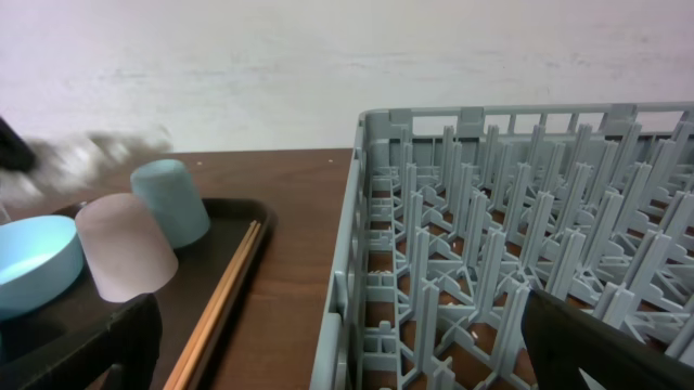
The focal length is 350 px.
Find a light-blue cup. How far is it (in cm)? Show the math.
Location: (163, 183)
Edge pixels: (150, 163), (195, 240)
Apparent span = sqrt((195 - 150)^2 + (240 - 163)^2) = 89 px
Physical span ≈ 9.8 cm
Distance = focal length * physical span / apparent span = 350 * 9.8 / 89 = 38.5 cm
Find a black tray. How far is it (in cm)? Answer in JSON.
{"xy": [78, 308], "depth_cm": 32.5}
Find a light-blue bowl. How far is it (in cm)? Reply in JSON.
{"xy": [35, 249], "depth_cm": 38.4}
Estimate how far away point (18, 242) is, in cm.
37.7
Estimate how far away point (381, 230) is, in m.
0.382
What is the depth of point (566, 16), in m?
0.496
